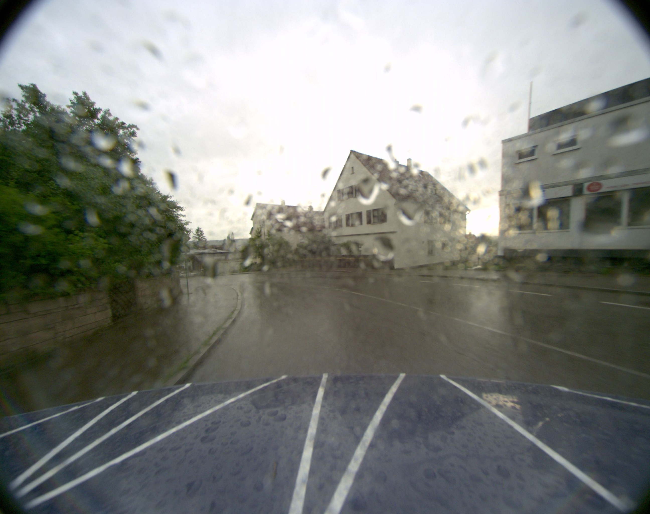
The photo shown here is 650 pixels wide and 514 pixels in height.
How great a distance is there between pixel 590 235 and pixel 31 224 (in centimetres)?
1761

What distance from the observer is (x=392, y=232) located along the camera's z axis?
1952 cm

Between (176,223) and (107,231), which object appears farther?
(176,223)

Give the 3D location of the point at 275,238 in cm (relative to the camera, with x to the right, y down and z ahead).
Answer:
(-697, -284, 3130)

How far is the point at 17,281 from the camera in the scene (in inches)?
153

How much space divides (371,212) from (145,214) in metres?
17.2

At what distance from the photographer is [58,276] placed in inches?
165

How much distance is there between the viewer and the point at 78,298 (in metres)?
4.60

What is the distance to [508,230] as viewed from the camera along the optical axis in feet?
41.3

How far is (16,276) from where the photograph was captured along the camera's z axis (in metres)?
3.66

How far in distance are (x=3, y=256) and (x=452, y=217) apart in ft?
95.3

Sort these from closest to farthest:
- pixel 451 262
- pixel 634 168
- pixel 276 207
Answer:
pixel 634 168, pixel 451 262, pixel 276 207

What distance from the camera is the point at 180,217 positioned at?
10.2m

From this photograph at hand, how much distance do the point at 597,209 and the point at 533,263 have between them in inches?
129

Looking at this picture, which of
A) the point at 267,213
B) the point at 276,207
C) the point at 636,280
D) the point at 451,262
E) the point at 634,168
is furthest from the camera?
the point at 276,207

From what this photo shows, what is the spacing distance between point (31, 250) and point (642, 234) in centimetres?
1810

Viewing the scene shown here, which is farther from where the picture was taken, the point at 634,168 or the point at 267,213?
the point at 267,213

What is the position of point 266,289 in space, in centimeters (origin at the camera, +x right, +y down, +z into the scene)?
(-326, 162, 1253)

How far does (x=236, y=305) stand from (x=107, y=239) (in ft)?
13.9

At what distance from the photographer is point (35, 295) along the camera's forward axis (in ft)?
12.9

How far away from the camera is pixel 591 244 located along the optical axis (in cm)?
1023

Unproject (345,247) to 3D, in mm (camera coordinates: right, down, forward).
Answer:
(1732, -1071, 20206)
